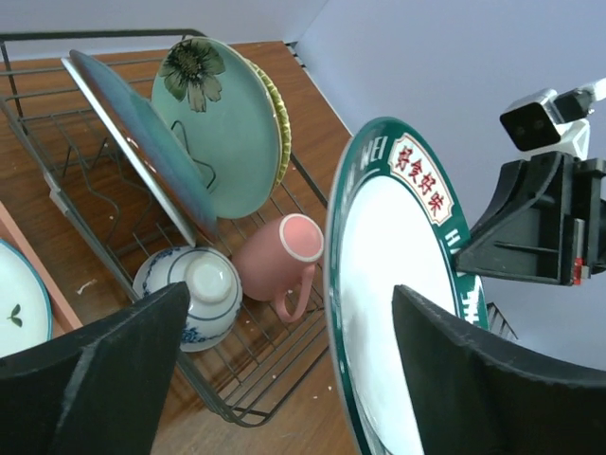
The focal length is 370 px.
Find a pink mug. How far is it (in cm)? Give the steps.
Location: (276, 261)
Edge pixels: (251, 237), (312, 281)
Apparent size = √((312 - 251)² + (281 - 237)²) = 75 px
True size ≈ 8.6 cm
Distance = focal length · true size / apparent size = 370 · 8.6 / 75 = 42.4 cm
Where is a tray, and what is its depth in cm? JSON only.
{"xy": [66, 321], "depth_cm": 32.0}
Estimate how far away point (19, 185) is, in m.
0.37
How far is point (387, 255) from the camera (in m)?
0.21
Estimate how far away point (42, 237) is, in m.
0.36
